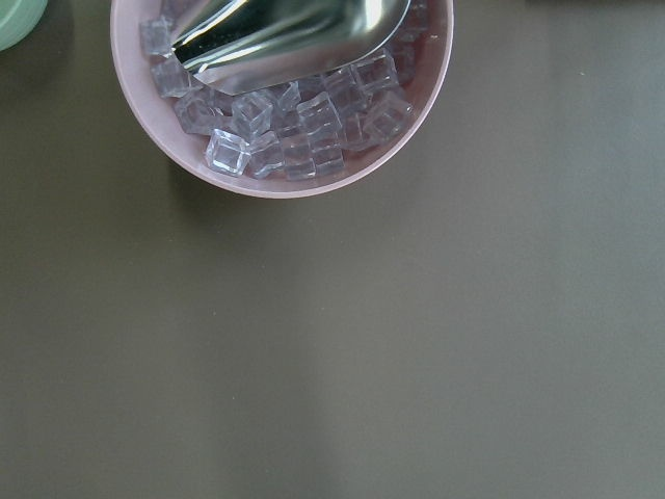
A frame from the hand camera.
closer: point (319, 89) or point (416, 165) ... Point (319, 89).
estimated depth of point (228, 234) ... 37.4 centimeters.
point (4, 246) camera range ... 38.0 centimeters.
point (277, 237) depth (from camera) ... 37.3 centimeters.
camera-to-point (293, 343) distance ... 37.7 centimeters.
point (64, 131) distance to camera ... 37.4 centimeters.
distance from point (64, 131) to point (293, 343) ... 24.4 centimeters.
